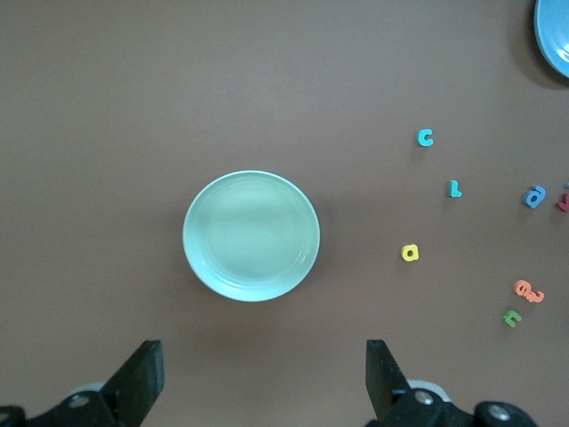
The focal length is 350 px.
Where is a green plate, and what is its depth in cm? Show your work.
Position in the image: (251, 235)
Opposite edges: (182, 236), (320, 236)
Size in pixels = 320 - 182 = 138 px
Actual size ≈ 19.9 cm
Distance from the camera = focal length * actual size / size in pixels = 350 * 19.9 / 138 = 50.5 cm
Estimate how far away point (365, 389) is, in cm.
59.5
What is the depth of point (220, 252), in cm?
52.3
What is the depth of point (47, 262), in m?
0.514
